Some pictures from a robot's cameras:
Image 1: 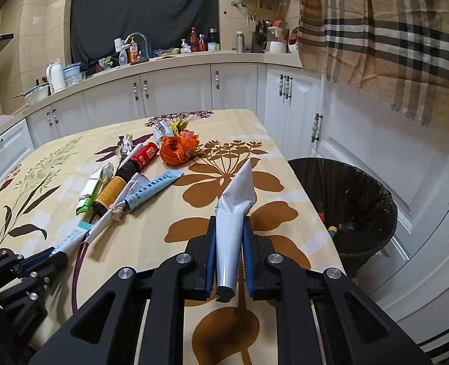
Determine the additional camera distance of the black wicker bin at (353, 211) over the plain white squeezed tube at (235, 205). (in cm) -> Measured from the camera, the black wicker bin at (353, 211) sits behind the plain white squeezed tube at (235, 205) by 24.3 centimetres.
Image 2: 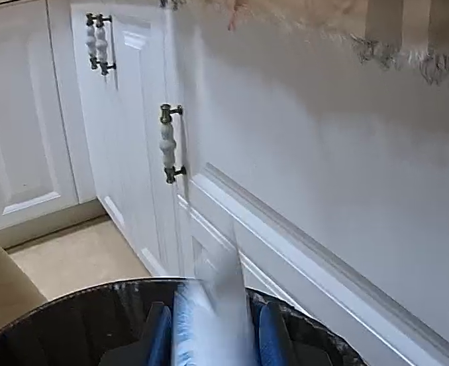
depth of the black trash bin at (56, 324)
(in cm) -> The camera sees the black trash bin at (56, 324) at a depth of 26.4 centimetres.
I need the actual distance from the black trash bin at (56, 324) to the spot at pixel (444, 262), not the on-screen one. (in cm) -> As the crow flies, the black trash bin at (56, 324) to the spot at pixel (444, 262) is 28.5 centimetres.
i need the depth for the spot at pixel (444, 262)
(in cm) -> The distance between the lens and the spot at pixel (444, 262) is 26.1 centimetres.
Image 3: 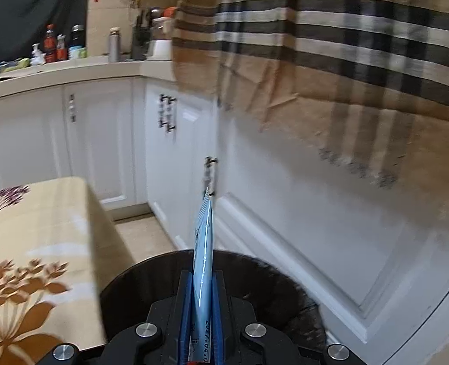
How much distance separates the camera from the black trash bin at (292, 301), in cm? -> From where the picture was taken, the black trash bin at (292, 301) is about 31.8 centimetres away.
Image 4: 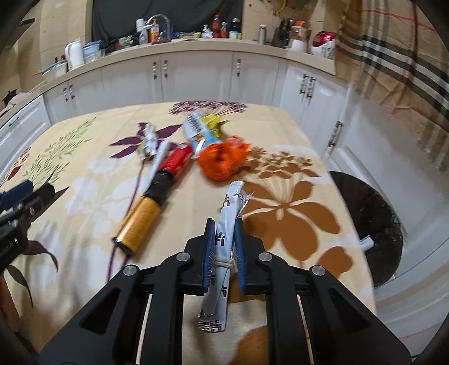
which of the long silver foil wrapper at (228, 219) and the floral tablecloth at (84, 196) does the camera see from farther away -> When the long silver foil wrapper at (228, 219) and the floral tablecloth at (84, 196) are compared by camera distance, the farther is the floral tablecloth.
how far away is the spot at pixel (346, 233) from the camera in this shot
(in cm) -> The z-distance from the camera to the spot at pixel (346, 233) is 14.8 centimetres.
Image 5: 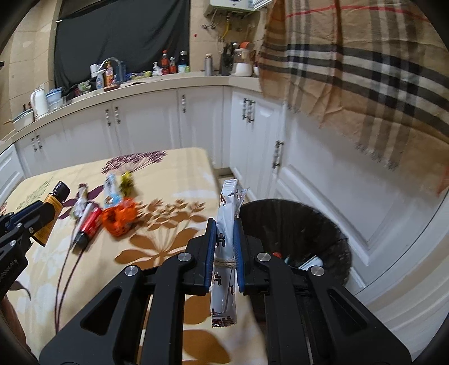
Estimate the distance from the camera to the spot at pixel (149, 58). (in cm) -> The distance between the lens and the spot at pixel (149, 58) is 117.6 centimetres.
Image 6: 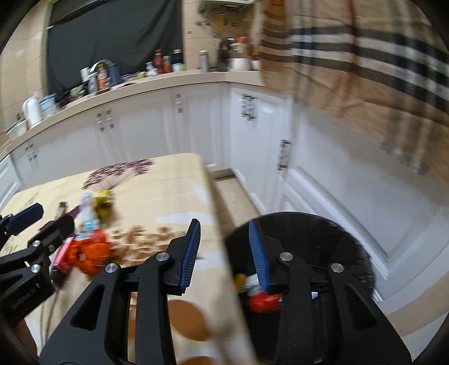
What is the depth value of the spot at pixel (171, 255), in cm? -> The camera is separated from the spot at pixel (171, 255) by 8.0 centimetres.
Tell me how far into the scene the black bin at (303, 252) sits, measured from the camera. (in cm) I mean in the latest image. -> The black bin at (303, 252) sits 31.1 centimetres from the camera.
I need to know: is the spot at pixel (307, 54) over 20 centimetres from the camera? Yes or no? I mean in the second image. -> Yes
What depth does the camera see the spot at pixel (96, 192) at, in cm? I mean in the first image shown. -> From where the picture was taken, the spot at pixel (96, 192) is about 18.9 centimetres away.
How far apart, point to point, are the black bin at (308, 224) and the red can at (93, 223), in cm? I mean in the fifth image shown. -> A straight line from the black bin at (308, 224) to the red can at (93, 223) would be 42.8 centimetres long.
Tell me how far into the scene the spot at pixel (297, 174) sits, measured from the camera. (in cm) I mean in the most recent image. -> The spot at pixel (297, 174) is at a depth of 53.9 centimetres.
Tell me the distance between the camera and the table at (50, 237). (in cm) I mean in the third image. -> Measured from the camera, the table at (50, 237) is 25.0 centimetres away.
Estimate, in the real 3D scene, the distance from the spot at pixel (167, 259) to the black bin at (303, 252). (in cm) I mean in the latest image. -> Measured in 3D, the distance from the spot at pixel (167, 259) to the black bin at (303, 252) is 32.3 centimetres.
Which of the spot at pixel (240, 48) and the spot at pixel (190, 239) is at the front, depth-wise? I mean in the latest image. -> Of the spot at pixel (190, 239) and the spot at pixel (240, 48), the one nearer the lens is the spot at pixel (190, 239).
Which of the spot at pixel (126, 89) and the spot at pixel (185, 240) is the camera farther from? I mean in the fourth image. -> From the camera's viewpoint, the farther of the spot at pixel (126, 89) and the spot at pixel (185, 240) is the spot at pixel (126, 89).
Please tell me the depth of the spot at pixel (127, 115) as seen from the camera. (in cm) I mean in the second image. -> Along the camera's viewing axis, the spot at pixel (127, 115) is 74.5 centimetres out.
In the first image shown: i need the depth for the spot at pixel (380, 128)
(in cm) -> The picture puts the spot at pixel (380, 128) at a depth of 35.6 centimetres.
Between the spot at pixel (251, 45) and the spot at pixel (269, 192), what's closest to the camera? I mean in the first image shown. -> Comparing the spot at pixel (251, 45) and the spot at pixel (269, 192), the smaller distance from the camera belongs to the spot at pixel (269, 192).
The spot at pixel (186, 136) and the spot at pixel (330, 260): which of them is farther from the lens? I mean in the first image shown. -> Comparing the spot at pixel (186, 136) with the spot at pixel (330, 260), the object at greater depth is the spot at pixel (186, 136).
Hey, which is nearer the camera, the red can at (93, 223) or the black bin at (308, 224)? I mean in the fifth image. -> Looking at the red can at (93, 223) and the black bin at (308, 224), the camera sits closer to the red can.
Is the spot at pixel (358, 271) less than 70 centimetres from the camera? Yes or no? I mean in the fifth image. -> Yes
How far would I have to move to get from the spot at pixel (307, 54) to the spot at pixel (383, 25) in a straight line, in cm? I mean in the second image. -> Measured in 3D, the distance from the spot at pixel (307, 54) to the spot at pixel (383, 25) is 12.7 centimetres.
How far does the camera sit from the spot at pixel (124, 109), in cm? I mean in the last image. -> In camera coordinates, the spot at pixel (124, 109) has a depth of 83.2 centimetres.
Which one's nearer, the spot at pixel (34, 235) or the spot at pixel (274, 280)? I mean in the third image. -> Of the two, the spot at pixel (34, 235) and the spot at pixel (274, 280), the one nearest the camera is the spot at pixel (34, 235).
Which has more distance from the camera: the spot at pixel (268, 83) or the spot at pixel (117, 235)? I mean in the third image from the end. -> Of the two, the spot at pixel (117, 235) and the spot at pixel (268, 83), the farther is the spot at pixel (268, 83).
